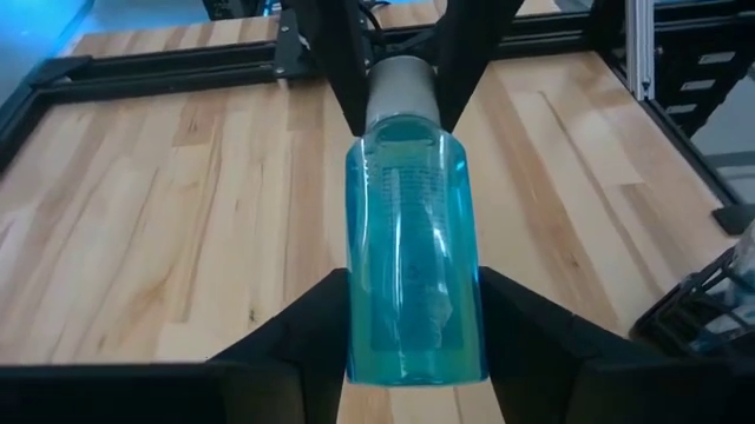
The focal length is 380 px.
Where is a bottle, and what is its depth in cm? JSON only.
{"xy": [415, 343], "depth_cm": 8.6}
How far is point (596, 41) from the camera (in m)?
0.50
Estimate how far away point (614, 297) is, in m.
0.30
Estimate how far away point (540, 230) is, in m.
0.34
